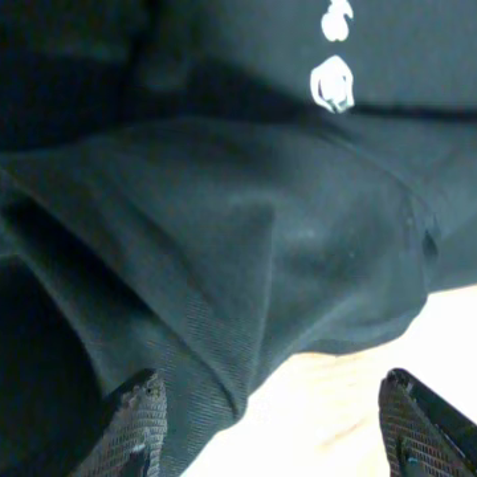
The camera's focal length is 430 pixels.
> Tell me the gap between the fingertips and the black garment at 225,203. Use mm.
75
